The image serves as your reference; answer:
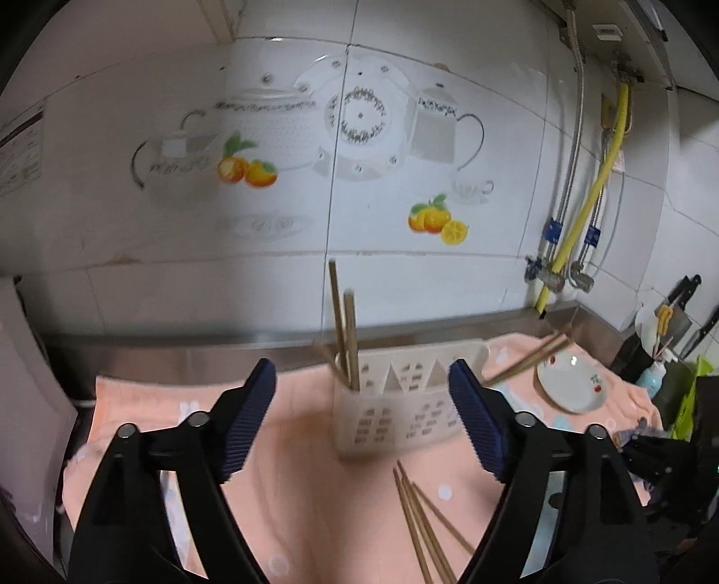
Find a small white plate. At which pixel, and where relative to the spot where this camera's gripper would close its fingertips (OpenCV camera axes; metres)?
(571, 382), offset (0.444, 0.161, 0.311)

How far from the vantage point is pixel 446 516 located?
238 millimetres

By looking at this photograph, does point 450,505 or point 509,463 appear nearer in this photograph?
point 509,463

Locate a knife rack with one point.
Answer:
(674, 324)

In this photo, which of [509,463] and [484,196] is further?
[484,196]

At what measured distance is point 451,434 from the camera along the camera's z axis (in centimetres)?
33.7

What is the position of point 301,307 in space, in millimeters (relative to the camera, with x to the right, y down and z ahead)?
(-77, 21, 348)

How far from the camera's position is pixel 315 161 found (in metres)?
0.268

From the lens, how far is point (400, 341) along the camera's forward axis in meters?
0.392

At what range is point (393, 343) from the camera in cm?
39.0

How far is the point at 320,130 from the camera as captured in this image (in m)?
0.253

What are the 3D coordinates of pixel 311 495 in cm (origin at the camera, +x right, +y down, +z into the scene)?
(-6.0, 23.9, 25.4)

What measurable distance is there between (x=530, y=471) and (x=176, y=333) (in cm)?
38.8

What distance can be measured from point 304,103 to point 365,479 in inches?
17.07

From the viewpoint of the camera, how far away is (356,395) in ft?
0.797

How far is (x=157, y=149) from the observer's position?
20.2cm

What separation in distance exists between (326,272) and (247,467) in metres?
0.269

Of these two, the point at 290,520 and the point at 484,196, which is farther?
the point at 484,196

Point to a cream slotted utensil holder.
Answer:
(396, 400)

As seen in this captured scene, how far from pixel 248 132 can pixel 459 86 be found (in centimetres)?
26.0
